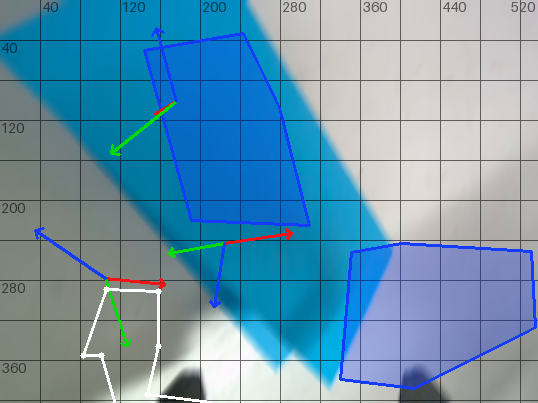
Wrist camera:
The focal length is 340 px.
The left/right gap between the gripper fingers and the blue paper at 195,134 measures 31 mm left.
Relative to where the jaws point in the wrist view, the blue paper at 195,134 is 60 mm up.
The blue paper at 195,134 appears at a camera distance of 94 mm.
